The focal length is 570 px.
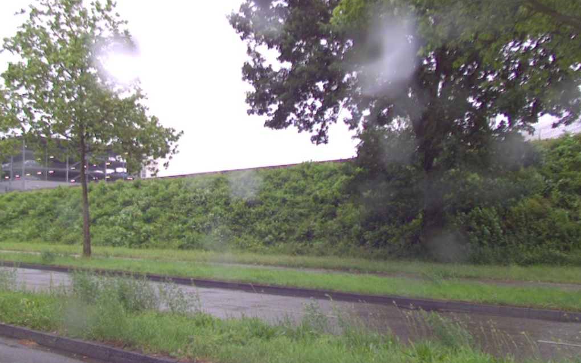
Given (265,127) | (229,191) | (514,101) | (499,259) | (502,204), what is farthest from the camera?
(229,191)

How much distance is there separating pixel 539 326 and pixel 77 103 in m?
16.2

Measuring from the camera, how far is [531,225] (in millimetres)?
24880

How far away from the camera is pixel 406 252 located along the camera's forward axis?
84.1 ft

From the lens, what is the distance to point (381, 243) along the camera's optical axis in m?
27.7

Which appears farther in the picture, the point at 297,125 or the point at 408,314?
the point at 297,125

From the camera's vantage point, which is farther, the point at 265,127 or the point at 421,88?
the point at 265,127

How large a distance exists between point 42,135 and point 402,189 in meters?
15.4

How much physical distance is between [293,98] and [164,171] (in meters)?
6.87

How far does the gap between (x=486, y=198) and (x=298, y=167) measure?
51.7 ft

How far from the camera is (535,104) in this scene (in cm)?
2042

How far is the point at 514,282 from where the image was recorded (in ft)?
57.1

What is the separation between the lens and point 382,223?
29249 mm

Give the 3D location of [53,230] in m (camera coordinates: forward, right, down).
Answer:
(45.04, -19.60, 3.93)

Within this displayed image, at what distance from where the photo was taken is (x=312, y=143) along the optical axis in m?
24.4

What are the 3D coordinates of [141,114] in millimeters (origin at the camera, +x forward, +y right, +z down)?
(21671, -5791, -2540)

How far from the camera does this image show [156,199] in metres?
42.0

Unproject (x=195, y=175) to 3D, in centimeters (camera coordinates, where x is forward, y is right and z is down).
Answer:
(4463, -757, -42)

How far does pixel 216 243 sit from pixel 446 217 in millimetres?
13389

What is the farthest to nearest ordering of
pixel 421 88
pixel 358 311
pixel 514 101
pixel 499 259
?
pixel 499 259, pixel 421 88, pixel 514 101, pixel 358 311

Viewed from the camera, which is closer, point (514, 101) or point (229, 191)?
point (514, 101)

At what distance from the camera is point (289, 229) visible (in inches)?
1250

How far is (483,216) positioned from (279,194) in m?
13.4
